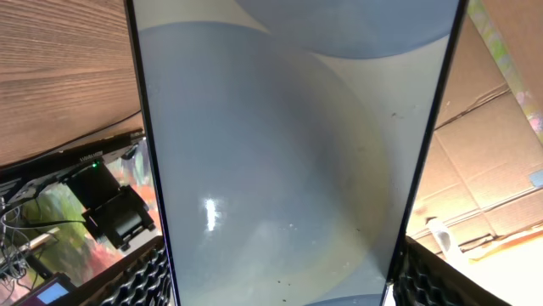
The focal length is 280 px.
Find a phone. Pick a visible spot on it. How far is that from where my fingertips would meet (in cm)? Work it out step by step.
Where the fingertips would meet: at (269, 251), depth ≈ 9.5 cm
Phone: at (291, 86), depth ≈ 7.0 cm
Ahead = object depth − fingertip depth = 7.0 − 9.5 = -2.5 cm
Right of the fingertips ≈ 0.6 cm
Down from the fingertips ≈ -5.1 cm
Straight-line distance = √(ahead² + right² + down²) = √((-2.5)² + 0.6² + (-5.1)²) = 5.7 cm
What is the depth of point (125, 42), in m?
0.266
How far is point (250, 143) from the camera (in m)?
0.076
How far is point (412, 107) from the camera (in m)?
0.071
